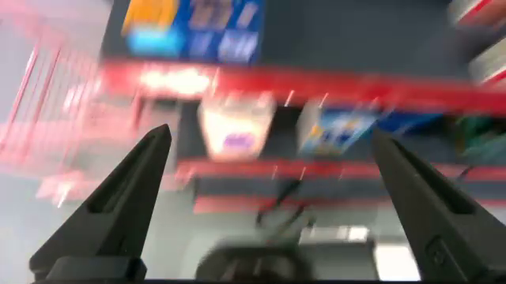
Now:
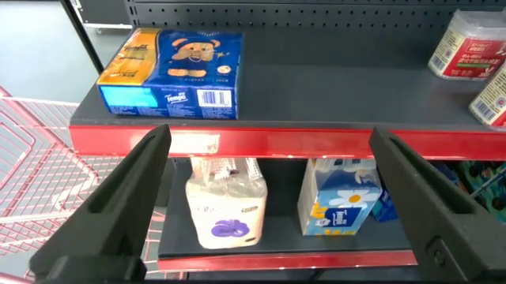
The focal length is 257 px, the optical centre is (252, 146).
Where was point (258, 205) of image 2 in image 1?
[262, 125]
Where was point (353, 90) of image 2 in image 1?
[367, 32]
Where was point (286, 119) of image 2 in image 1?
[298, 64]
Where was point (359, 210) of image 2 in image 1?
[352, 133]
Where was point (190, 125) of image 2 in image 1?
[209, 67]
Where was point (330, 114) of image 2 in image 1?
[340, 61]
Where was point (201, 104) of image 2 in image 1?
[219, 49]
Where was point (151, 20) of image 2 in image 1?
out of view
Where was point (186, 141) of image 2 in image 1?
[202, 81]
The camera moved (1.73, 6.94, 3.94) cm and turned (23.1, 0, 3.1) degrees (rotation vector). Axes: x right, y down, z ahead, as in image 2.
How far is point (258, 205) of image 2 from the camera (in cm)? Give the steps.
In image 1: (262, 125)
Lens distortion: small
Without the rotation = (262, 125) rotated by (-23.1, 0, -3.1) degrees = (264, 231)
Shift in y = 231 − 205 = 26 px
Pixels from centre = 231 − 146 = 85 px
Depth = (focal length × move down − pixels from centre × move ahead) / shift = (257 × 6.94 − 85 × 3.94) / 26 = (1783.58 − 334.9) / 26 = 1448.68 / 26 = 55.7 cm
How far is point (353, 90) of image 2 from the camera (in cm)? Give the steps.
In image 1: (367, 32)
Lens distortion: small
Without the rotation = (367, 32) rotated by (-23.1, 0, -3.1) degrees = (354, 137)
Shift in y = 137 − 90 = 47 px
Pixels from centre = 137 − 146 = -9 px
Depth = (focal length × move down − pixels from centre × move ahead) / shift = (257 × 6.94 − (-9) × 3.94) / 47 = (1783.58 − (-35.46)) / 47 = 1819.04 / 47 = 38.7 cm
